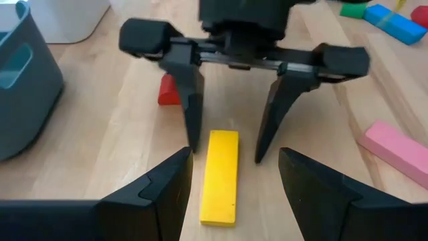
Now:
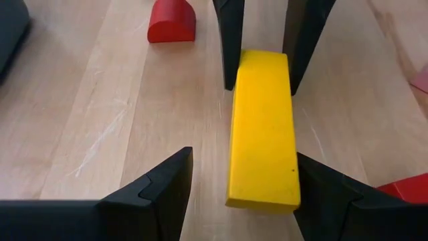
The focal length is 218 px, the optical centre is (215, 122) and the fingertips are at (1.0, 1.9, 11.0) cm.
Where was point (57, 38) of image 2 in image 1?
[84, 97]
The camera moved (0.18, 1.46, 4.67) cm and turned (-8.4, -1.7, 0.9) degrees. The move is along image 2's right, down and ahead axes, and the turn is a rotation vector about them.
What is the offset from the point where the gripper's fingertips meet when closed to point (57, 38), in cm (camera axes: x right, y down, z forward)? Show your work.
Same point in image 1: (84, 97)
Lens distortion: small
Without the rotation = (84, 97) rotated by (8.4, 1.7, -0.9) degrees = (89, 67)
Shift in x = 89 - 57 = 32 px
Pixels from centre = 89 - 215 = -126 px
Depth = (focal length * move right - pixels from centre * move ahead) / shift = (218 * 0.18 - (-126) * 4.67) / 32 = (39.24 - (-588.42)) / 32 = 627.66 / 32 = 19.6 cm
Right of the camera: about -14.5 cm
Down from the camera: about -7.7 cm
Offset = (right, down, depth) - fingertips = (-14.5, -7.7, 19.6) - (1.0, 1.9, 11.0) = (-15.5, -9.6, 8.6) cm
Between the fingers? no
